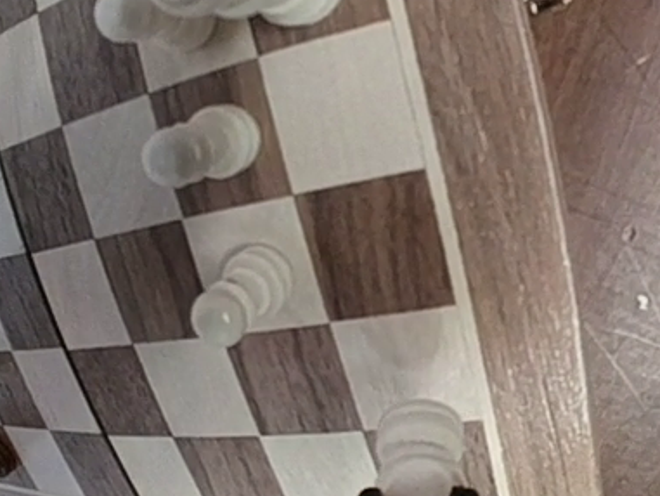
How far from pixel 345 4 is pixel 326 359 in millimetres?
80

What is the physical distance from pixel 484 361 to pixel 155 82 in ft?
0.322

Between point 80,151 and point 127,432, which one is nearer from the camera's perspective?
point 80,151

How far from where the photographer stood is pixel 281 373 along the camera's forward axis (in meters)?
0.143

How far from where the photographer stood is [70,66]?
13.4cm

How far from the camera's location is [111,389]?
165 mm

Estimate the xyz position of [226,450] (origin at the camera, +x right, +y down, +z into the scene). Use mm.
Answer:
(-30, 57, 158)

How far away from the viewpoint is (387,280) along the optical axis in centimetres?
12.6

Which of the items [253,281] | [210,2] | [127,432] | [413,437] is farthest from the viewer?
[127,432]

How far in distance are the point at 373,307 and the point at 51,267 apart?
0.095m

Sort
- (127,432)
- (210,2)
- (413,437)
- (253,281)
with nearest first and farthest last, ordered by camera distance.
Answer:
1. (210,2)
2. (413,437)
3. (253,281)
4. (127,432)

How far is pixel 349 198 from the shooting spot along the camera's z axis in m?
0.122

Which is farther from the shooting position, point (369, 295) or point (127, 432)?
point (127, 432)

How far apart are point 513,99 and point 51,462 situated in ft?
0.642

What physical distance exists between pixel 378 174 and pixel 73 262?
9.1 cm

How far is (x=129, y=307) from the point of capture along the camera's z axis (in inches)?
5.96

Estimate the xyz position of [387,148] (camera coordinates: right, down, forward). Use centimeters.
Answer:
(1.1, -2.0, 11.6)

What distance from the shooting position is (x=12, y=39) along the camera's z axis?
5.40 inches

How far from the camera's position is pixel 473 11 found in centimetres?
10.3

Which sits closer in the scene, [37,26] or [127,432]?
[37,26]

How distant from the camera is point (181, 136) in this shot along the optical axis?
0.103 meters

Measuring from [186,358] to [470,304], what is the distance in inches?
2.99

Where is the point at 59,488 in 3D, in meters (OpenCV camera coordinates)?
(-0.105, 0.091, 0.196)
